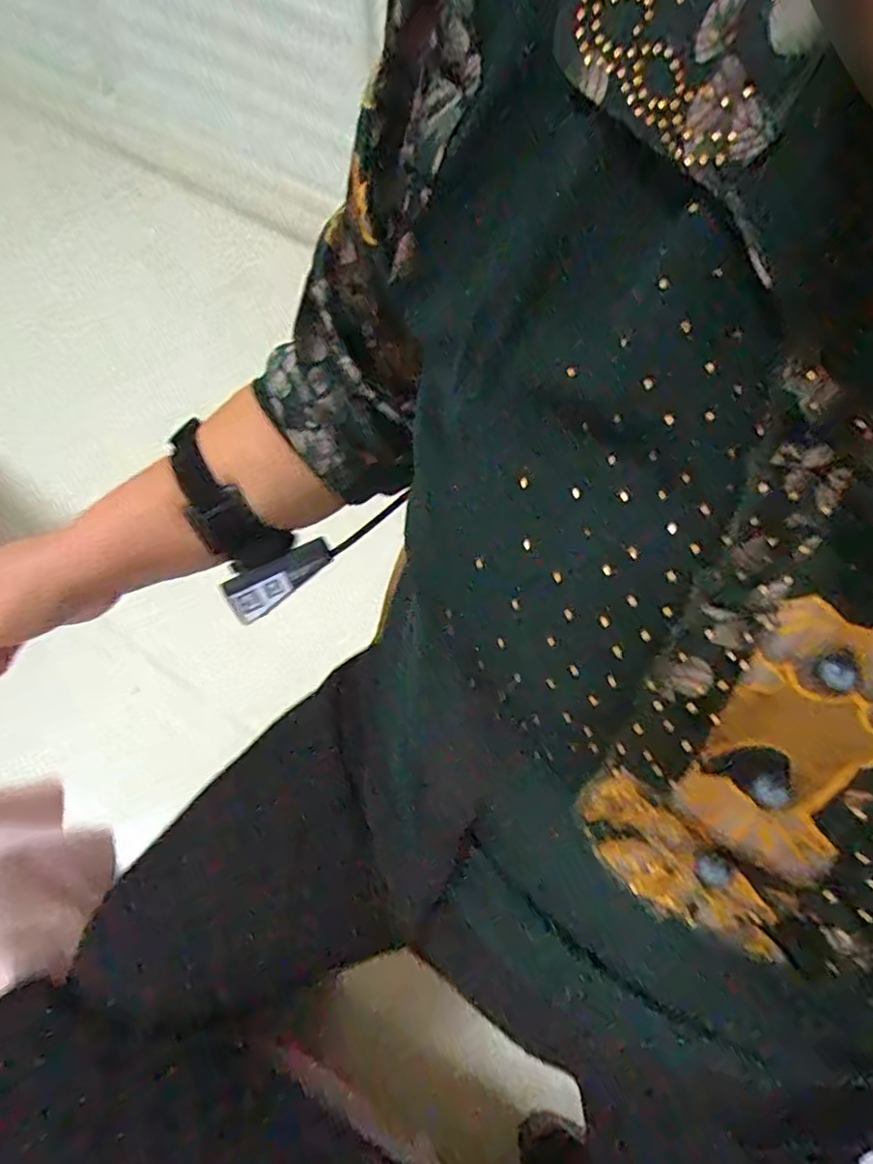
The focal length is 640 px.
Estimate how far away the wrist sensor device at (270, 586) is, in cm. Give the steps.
Endpoints: (229, 608), (329, 548)
True span ≈ 7.3 cm
Span in pixels = √((329 - 229)² + (608 - 548)²) = 117 px
Depth = focal length · true span / span in pixels = 640 · 7.3 / 117 = 39.9 cm
